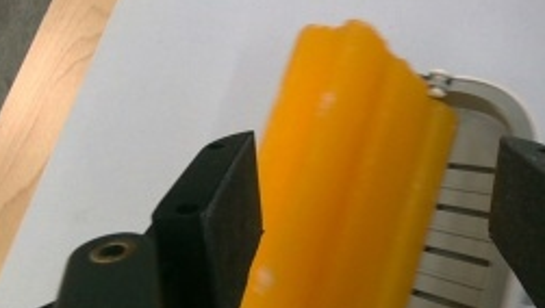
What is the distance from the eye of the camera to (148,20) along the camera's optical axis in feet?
0.907

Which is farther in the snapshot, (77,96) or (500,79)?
(77,96)

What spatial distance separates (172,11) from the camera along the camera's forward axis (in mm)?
273

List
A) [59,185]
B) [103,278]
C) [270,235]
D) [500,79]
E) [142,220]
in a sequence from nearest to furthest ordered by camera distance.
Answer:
1. [103,278]
2. [270,235]
3. [500,79]
4. [142,220]
5. [59,185]

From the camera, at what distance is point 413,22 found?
0.750 ft

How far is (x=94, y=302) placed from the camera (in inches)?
2.60

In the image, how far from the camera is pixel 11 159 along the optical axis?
11.87 inches

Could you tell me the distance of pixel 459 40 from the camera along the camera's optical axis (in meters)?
0.219

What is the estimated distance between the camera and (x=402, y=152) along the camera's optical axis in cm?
15.5

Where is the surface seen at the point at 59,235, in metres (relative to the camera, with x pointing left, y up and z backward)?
(0.105, -0.042, -0.254)

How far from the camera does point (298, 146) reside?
0.138 meters

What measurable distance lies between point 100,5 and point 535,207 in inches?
11.46

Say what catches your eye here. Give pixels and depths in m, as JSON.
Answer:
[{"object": "orange soap bar", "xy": [346, 215], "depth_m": 0.141}, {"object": "white slotted dish", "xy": [461, 302], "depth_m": 0.154}]

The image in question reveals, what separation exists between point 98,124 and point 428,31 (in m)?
0.177

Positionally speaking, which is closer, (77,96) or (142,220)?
(142,220)

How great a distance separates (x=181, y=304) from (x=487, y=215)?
0.122 metres

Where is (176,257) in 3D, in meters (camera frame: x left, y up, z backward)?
(0.015, -0.017, -0.080)

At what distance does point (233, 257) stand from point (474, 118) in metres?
0.118
